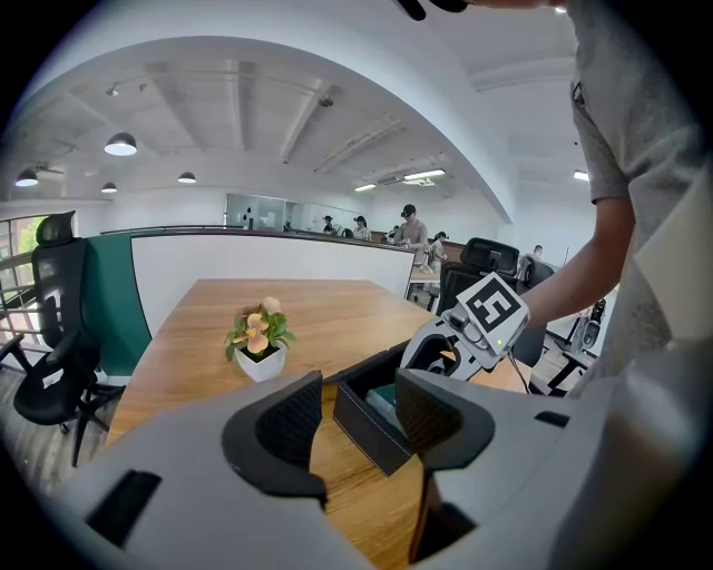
the box seen at (368, 432) compared to the spot at pixel (471, 325), nearer:
the box seen at (368, 432)
more distant of the spot at pixel (311, 320) / the spot at pixel (450, 405):
the spot at pixel (311, 320)
the spot at pixel (216, 360) depth value:
27.8 centimeters
